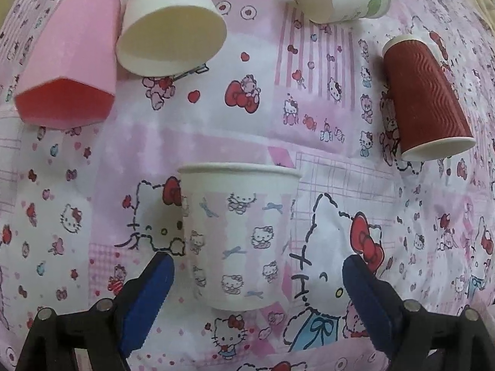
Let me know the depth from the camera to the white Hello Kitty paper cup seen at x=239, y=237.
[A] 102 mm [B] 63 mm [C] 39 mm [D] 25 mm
A
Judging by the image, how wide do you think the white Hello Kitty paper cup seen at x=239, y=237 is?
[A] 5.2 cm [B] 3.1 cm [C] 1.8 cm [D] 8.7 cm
A
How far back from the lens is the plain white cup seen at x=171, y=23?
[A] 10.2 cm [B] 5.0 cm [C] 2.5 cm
A
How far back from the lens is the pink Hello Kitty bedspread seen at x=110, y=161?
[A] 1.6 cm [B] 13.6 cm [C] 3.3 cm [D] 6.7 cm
B
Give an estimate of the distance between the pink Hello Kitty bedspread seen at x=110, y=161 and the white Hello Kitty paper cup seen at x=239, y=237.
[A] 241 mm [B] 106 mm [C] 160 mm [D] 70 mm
B
